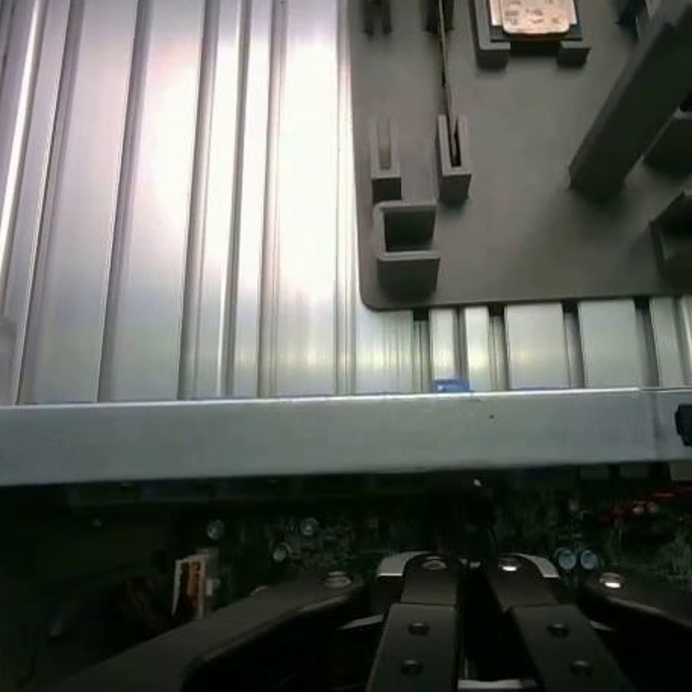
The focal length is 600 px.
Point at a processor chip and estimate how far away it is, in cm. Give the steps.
Location: (532, 2)
Endpoints: (489, 3), (573, 3)
Apparent size = 573 - 489 = 84 px
True size ≈ 4.8 cm
Depth = focal length · true size / apparent size = 600 · 4.8 / 84 = 34.3 cm
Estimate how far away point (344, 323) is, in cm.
31.1
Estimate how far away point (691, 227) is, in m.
0.31
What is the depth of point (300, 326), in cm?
30.9
